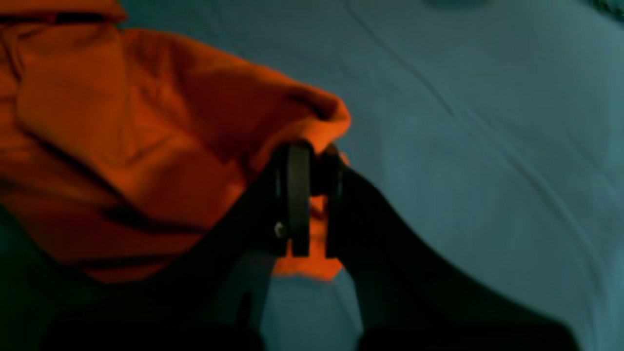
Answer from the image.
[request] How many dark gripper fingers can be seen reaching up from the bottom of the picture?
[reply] Two
[request] What depth does the camera see the spot at (353,301) at, in mm? Roughly is fine. Just the number.
[reply] 165
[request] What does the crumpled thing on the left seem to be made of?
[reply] Fabric
[request] the depth at the table at (488,146), in mm? Roughly is fine. Just the number.
[reply] 188
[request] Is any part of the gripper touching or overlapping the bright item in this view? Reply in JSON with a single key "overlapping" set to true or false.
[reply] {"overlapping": true}
